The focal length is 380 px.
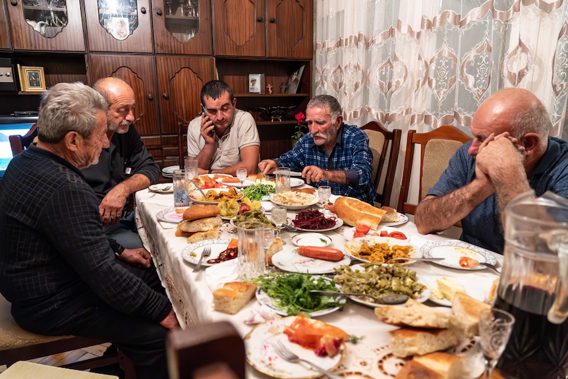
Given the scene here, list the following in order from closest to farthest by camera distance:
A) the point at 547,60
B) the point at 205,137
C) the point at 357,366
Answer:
the point at 357,366, the point at 547,60, the point at 205,137

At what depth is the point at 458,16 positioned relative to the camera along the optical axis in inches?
96.7

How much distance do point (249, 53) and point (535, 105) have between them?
3222 millimetres

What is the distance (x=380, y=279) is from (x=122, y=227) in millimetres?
2029

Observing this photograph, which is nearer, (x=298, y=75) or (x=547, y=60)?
(x=547, y=60)

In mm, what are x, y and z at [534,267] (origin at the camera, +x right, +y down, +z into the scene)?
(468, 146, 701)

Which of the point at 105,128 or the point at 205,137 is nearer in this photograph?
the point at 105,128

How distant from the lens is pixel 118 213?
230cm

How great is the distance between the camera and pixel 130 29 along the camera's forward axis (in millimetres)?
3645

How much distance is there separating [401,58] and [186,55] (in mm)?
2169

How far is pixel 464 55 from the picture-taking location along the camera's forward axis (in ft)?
8.00

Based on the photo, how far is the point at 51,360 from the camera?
7.59ft

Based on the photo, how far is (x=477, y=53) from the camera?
2.35m

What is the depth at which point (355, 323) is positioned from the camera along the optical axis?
3.02 feet

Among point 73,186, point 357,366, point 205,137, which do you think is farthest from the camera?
point 205,137

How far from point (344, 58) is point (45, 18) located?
277 cm

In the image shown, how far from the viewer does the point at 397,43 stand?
2951mm

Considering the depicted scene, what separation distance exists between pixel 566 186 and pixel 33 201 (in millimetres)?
1936

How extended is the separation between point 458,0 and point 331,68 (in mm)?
1606

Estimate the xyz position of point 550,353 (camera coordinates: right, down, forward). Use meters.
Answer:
(0.53, 0.32, 0.74)

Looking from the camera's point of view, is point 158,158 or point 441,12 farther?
point 158,158

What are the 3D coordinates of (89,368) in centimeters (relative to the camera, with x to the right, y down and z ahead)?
(-86, 79, 167)

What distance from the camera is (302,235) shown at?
149cm
